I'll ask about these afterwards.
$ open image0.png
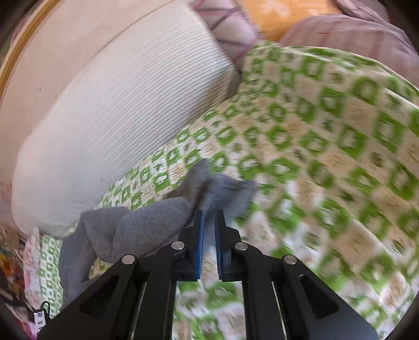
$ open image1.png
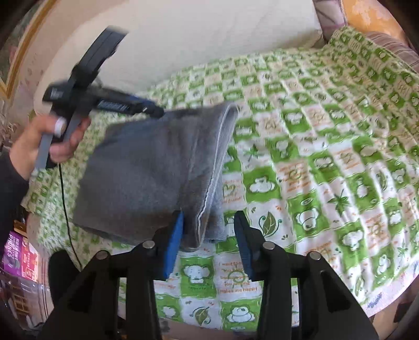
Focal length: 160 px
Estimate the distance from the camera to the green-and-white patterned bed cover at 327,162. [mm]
about 153mm
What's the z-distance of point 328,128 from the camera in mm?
about 175mm
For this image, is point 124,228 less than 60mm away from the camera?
no
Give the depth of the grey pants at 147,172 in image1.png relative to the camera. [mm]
about 177mm
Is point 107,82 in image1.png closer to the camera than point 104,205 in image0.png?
no
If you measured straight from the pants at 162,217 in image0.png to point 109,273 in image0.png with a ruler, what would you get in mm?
about 142mm
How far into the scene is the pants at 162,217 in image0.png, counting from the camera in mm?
about 193mm
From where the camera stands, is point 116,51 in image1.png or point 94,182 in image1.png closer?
point 94,182 in image1.png
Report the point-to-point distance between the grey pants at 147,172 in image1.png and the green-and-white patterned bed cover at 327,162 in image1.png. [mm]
about 214mm
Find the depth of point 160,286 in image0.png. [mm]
about 49mm
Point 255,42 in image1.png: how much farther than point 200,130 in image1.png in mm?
about 200mm
